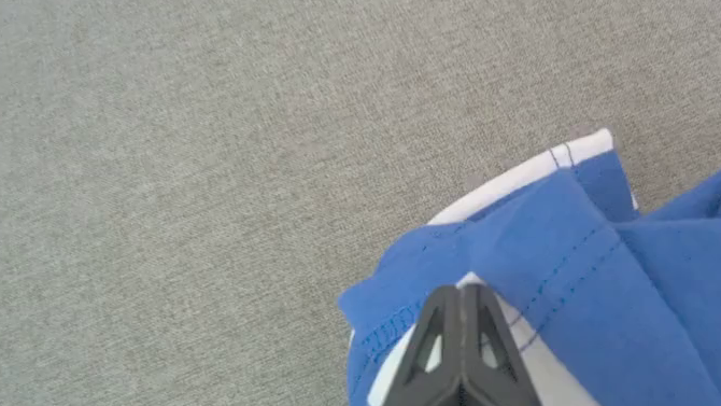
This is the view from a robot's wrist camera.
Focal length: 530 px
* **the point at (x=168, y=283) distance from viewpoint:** 196 mm
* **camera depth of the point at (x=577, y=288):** 88 mm
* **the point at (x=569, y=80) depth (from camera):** 183 mm
